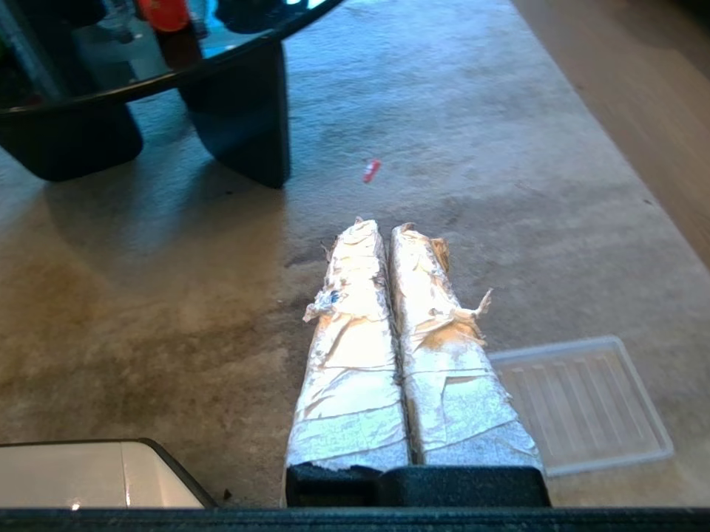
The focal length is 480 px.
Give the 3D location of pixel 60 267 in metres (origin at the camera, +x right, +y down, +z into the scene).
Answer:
(-0.571, 0.004, 0.891)

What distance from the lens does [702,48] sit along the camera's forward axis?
1.21 m

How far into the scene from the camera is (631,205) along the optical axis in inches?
36.00

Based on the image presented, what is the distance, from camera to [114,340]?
79.8 cm

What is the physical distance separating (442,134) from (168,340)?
71.0 centimetres

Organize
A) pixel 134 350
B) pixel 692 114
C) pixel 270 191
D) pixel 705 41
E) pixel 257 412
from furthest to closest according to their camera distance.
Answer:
pixel 705 41 → pixel 692 114 → pixel 270 191 → pixel 134 350 → pixel 257 412

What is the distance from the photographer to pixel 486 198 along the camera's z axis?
940 mm

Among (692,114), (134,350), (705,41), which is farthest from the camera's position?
(705,41)

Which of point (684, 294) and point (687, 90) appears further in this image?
point (687, 90)

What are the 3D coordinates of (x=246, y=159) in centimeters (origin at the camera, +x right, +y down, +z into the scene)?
(-22.1, -21.4, 95.2)

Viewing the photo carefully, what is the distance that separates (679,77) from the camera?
45.12 inches

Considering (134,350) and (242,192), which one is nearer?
(134,350)

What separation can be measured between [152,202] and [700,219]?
3.543 ft

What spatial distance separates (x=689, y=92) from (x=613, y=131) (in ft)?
0.81

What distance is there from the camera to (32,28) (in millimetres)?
557

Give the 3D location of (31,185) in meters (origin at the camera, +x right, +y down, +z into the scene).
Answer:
(-0.722, -0.180, 1.026)

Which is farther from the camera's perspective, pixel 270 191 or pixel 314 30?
pixel 314 30

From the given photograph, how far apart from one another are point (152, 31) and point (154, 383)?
1.700 feet

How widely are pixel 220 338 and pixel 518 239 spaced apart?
0.57 metres

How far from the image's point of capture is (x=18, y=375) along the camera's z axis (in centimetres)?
77.0

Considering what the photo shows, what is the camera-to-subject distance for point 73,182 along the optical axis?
3.355ft

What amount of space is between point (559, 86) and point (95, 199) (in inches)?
42.85

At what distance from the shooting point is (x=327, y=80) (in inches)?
46.67
